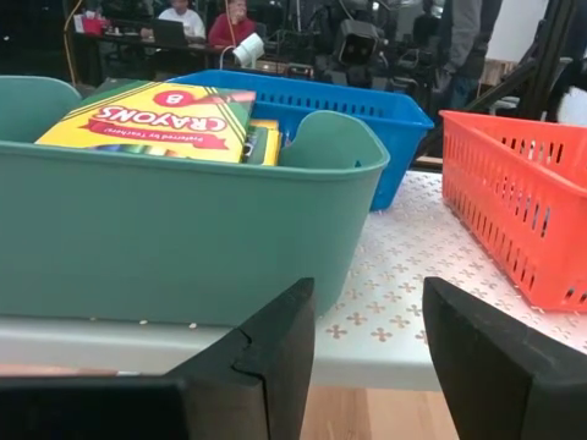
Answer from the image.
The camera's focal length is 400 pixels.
How far does the hand have to reach forward to get level with the green bin at [92, 232] (centimetres)? No need to be exact. Use a full sentence. Answer: The gripper's remaining advance to be level with the green bin at [92, 232] is 2 centimetres.
Estimate how far the green bin at [92, 232] sits to the left or right of the gripper tips. Give it in centimetres. No need to be exact. Use a full sentence. Answer: The left-right offset of the green bin at [92, 232] with respect to the end effector is 9 centimetres to the left.
